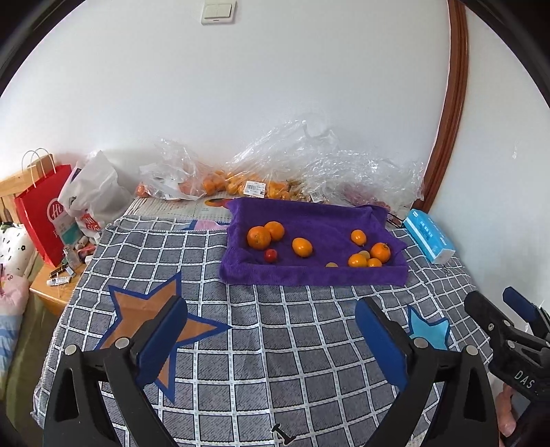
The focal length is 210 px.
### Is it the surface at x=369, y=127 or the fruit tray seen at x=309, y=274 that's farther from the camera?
surface at x=369, y=127

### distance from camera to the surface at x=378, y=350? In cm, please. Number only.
7.9

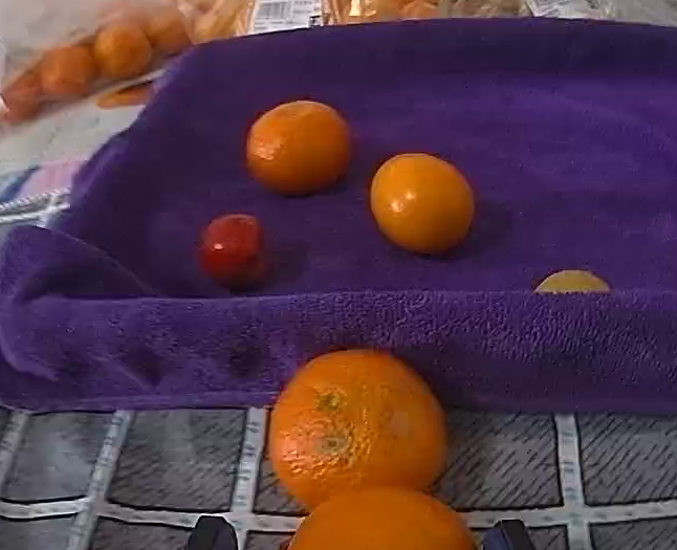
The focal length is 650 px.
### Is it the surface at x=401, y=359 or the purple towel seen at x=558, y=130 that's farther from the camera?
purple towel seen at x=558, y=130

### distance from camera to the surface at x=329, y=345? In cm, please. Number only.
15.6

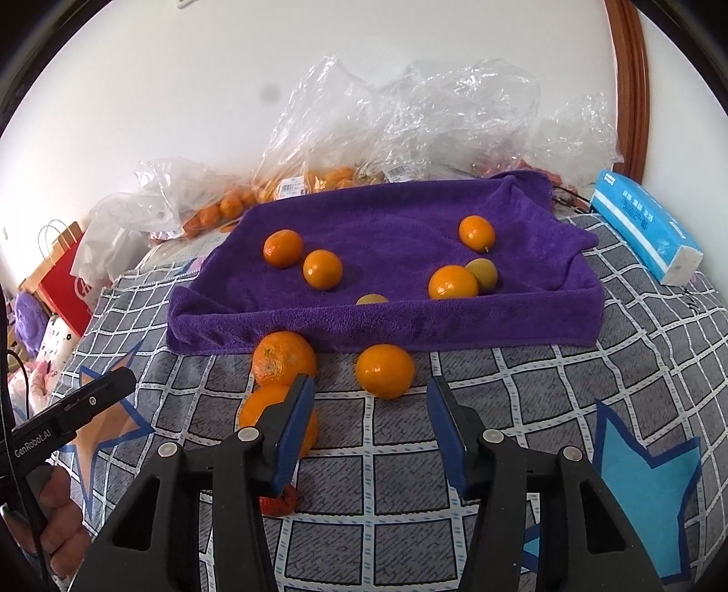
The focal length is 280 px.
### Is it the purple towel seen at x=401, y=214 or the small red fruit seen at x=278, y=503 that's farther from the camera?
purple towel

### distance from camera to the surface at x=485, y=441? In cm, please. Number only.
7.0

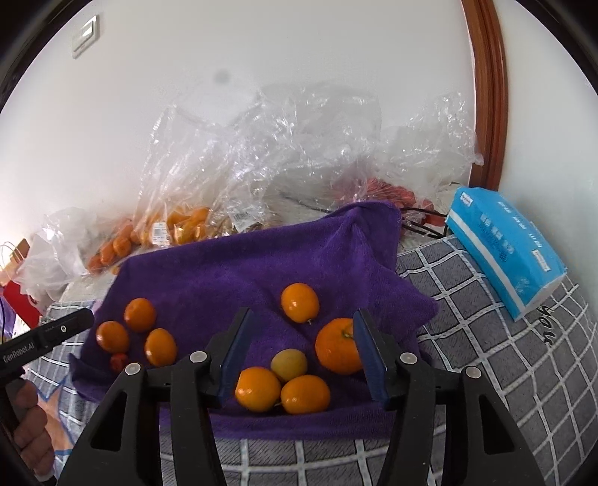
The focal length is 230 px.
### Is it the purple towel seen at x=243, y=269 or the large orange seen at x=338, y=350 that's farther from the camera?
purple towel

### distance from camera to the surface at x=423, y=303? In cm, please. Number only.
14.8

